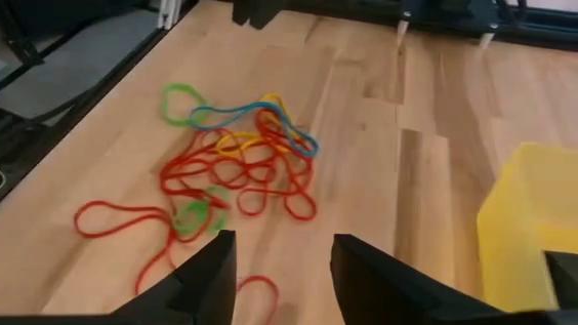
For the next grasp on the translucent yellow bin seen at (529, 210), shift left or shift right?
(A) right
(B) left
A

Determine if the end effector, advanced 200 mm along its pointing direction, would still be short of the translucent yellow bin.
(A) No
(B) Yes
A

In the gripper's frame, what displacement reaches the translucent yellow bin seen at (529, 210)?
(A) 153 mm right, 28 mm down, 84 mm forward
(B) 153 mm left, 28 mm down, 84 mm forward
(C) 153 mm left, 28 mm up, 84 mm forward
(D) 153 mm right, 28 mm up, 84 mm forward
A

